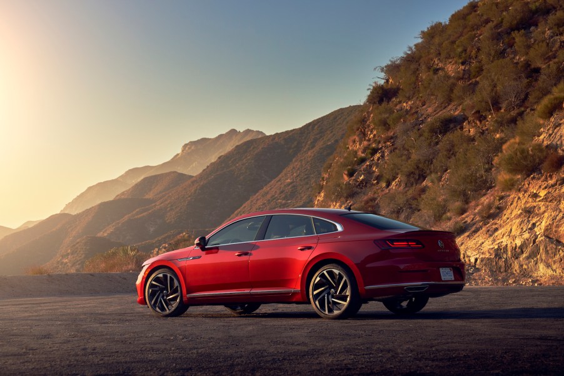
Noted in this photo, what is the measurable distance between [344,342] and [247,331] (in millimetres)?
1621

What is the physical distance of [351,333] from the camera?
22.6 feet

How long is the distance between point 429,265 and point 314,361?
330 centimetres

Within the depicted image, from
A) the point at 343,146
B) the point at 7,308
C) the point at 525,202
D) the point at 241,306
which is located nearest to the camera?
the point at 241,306

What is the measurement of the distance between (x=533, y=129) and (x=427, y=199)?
5670 mm

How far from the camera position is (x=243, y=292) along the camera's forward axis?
29.5ft

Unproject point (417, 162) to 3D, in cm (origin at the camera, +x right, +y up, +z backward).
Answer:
(692, 127, -3047)

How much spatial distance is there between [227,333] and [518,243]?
13477 mm

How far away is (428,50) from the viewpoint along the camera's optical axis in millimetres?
38000

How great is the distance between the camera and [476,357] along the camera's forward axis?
5.21 meters

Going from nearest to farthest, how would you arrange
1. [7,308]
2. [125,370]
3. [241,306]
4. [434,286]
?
[125,370] → [434,286] → [241,306] → [7,308]

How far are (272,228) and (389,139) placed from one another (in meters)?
28.0

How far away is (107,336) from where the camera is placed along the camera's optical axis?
7258mm

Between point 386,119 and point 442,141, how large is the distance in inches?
303

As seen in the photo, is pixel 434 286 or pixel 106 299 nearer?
pixel 434 286

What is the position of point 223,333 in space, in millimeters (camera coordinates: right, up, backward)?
(-713, -1777, -7309)

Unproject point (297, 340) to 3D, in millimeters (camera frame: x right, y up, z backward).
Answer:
(166, -1645, -6484)

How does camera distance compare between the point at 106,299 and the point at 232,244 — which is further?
the point at 106,299

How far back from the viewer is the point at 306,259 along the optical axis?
8406 mm

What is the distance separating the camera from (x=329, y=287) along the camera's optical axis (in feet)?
27.1

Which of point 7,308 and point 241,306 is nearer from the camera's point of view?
point 241,306

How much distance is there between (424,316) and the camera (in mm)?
8758

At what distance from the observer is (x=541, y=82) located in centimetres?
2606
